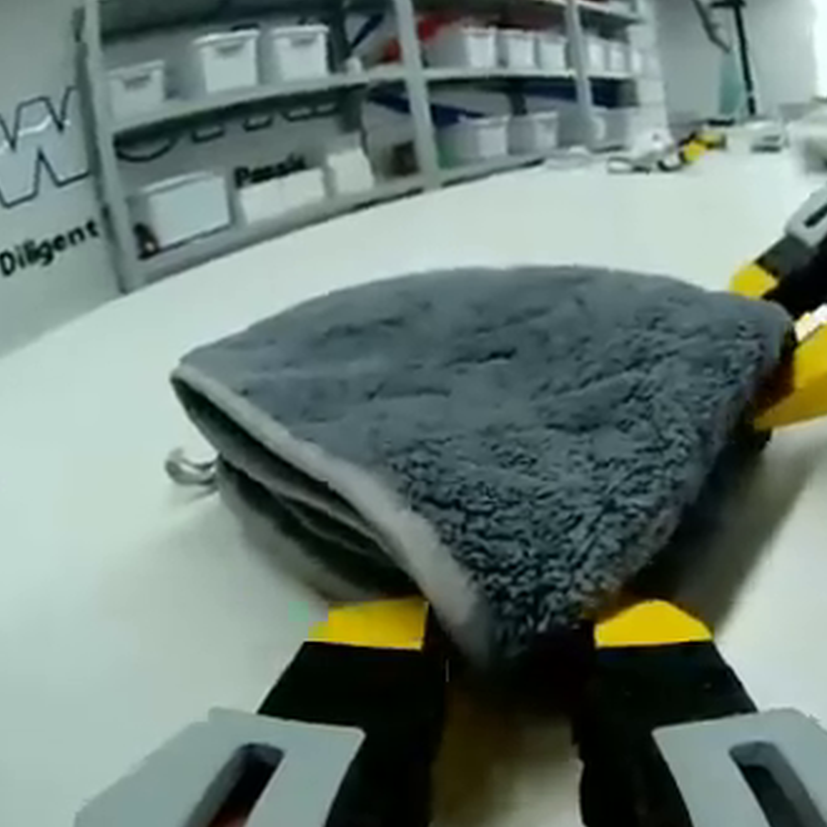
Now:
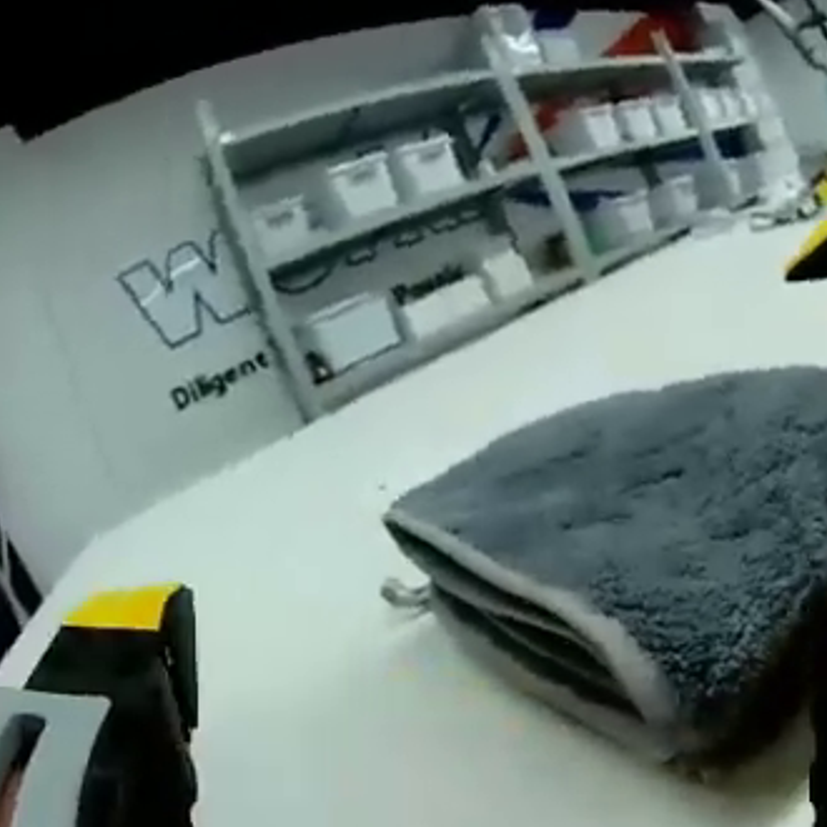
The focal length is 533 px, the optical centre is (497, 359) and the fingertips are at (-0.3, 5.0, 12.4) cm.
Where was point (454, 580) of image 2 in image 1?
[242, 452]
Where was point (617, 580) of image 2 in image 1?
[428, 466]
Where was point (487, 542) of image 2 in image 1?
[279, 407]
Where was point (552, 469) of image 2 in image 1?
[365, 335]
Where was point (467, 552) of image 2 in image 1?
[256, 418]
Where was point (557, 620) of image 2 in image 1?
[355, 512]
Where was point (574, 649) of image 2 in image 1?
[374, 551]
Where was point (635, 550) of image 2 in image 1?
[450, 429]
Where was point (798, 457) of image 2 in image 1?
[664, 358]
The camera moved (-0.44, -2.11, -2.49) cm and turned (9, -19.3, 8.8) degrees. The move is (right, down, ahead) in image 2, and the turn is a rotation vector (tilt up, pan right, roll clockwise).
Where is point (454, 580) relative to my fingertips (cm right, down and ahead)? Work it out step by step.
Same point in image 1: (242, 452)
Lens distortion: too large to triangulate
Depth by eye ~ 19.0 cm
Right of the camera ~ -1.6 cm
Down from the camera ~ 8.4 cm
From the fingertips = (right, down, depth) - fingertips = (-1.6, 8.4, 19.0) - (-0.3, 5.0, 12.4) = (-1.3, 3.4, 6.6) cm
Would closing now pinch that exact spot? no
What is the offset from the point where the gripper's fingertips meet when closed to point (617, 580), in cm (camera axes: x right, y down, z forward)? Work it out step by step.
Same point in image 1: (428, 466)
Lens distortion: too large to triangulate
Depth by eye ~ 13.1 cm
Right of the camera ~ 3.2 cm
Down from the camera ~ 5.9 cm
From the fingertips = (right, down, depth) - fingertips = (3.2, 5.9, 13.1) - (-0.3, 5.0, 12.4) = (3.5, 0.9, 0.7) cm
Would closing now pinch that exact spot? maybe
